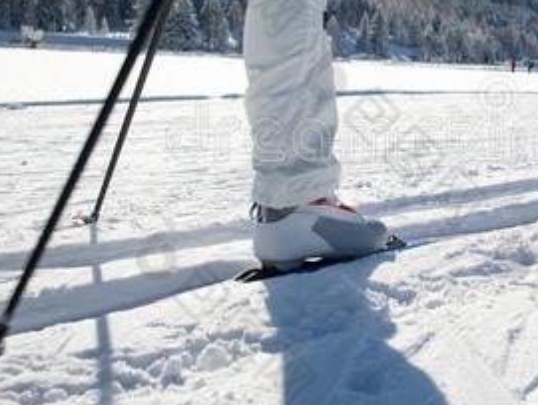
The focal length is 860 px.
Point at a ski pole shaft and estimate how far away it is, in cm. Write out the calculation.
Position in the image: (130, 114)
Endpoints: (92, 222), (170, 2)
Size in pixels = √((170 - 92)² + (222 - 2)²) = 233 px
Real size ≈ 59.9 cm
Distance = focal length × real size / size in pixels = 860 × 59.9 / 233 = 221.1 cm
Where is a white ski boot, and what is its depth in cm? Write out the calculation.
Position in the image: (313, 234)
Endpoints: (252, 238), (387, 232)
Size in pixels = √((387 - 252)² + (238 - 232)²) = 135 px
Real size ≈ 28.1 cm
Distance = focal length × real size / size in pixels = 860 × 28.1 / 135 = 179.0 cm
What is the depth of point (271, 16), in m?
1.71
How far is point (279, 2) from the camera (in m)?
1.71
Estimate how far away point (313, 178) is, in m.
1.74
